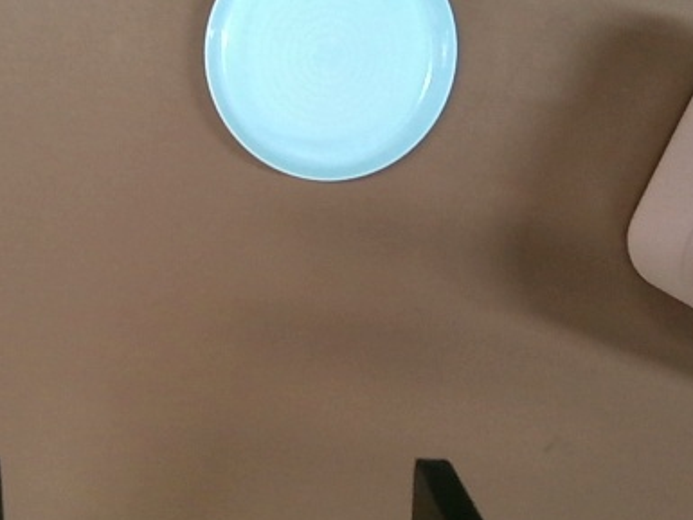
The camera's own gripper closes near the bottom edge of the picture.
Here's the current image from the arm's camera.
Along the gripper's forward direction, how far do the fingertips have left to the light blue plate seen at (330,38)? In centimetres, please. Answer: roughly 37.7 cm
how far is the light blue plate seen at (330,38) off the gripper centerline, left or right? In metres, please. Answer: right by 0.069 m
